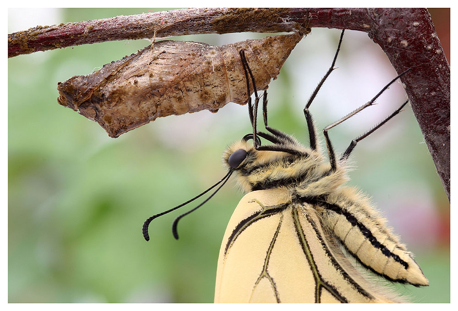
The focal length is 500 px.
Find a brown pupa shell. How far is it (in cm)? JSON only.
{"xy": [172, 80], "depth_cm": 5.8}
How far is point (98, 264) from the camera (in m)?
0.076
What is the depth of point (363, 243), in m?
0.062
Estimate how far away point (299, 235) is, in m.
0.062
